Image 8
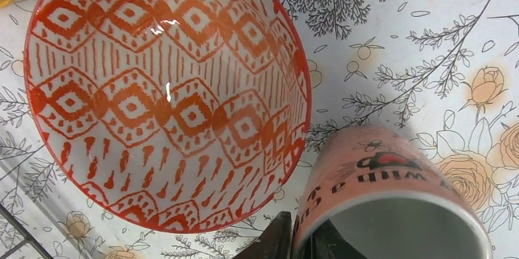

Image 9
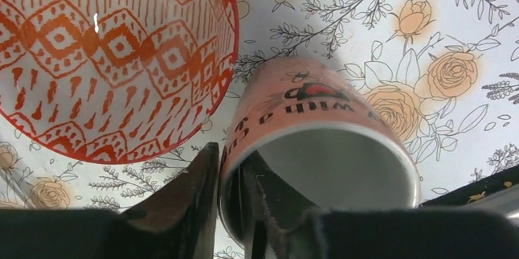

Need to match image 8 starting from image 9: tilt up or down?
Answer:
Up
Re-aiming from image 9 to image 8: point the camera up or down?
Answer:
Up
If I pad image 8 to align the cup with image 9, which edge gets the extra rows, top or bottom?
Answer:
Bottom
